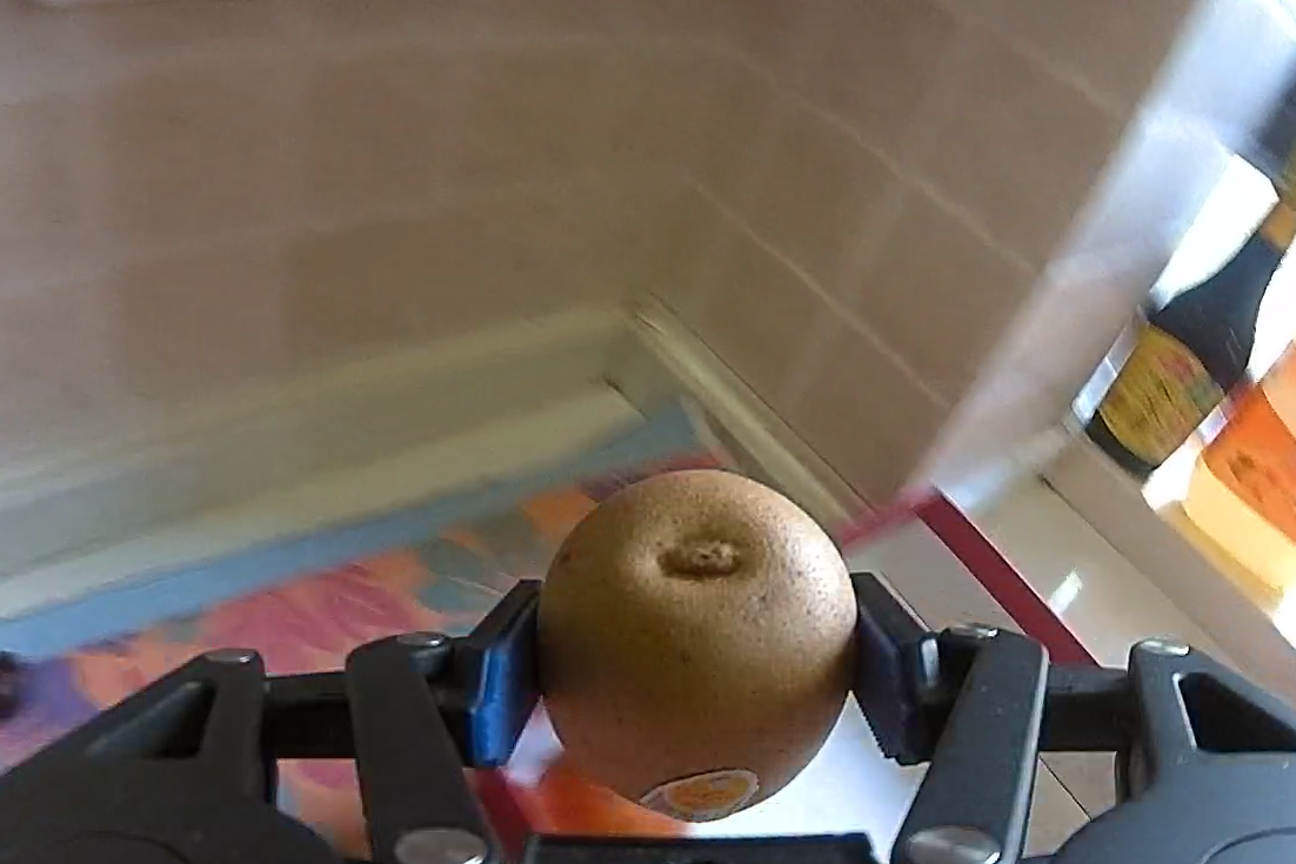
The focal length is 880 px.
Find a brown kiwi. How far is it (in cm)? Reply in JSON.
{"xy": [697, 637], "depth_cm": 11.5}
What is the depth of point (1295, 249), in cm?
48.8
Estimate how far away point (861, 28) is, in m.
0.369
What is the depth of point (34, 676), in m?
0.255
